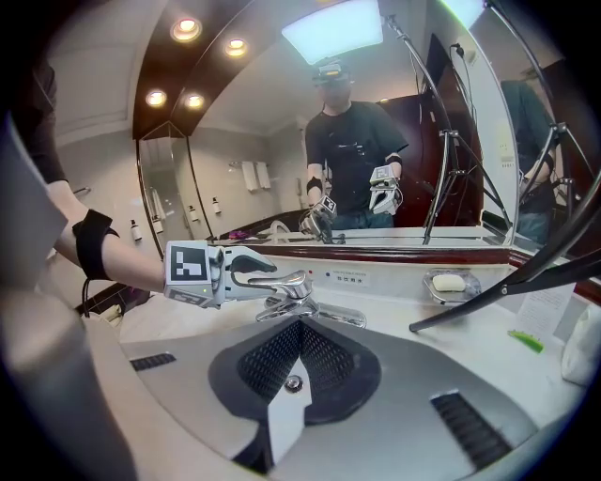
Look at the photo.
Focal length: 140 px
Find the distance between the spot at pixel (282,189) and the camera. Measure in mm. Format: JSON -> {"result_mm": 2002}
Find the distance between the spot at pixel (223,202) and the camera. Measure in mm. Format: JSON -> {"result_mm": 1410}
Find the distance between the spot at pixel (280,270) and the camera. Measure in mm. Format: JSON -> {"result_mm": 461}
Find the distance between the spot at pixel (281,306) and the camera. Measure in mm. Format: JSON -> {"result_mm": 265}
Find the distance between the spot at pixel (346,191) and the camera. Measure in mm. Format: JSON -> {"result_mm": 808}
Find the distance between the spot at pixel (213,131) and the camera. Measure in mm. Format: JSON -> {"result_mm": 1224}
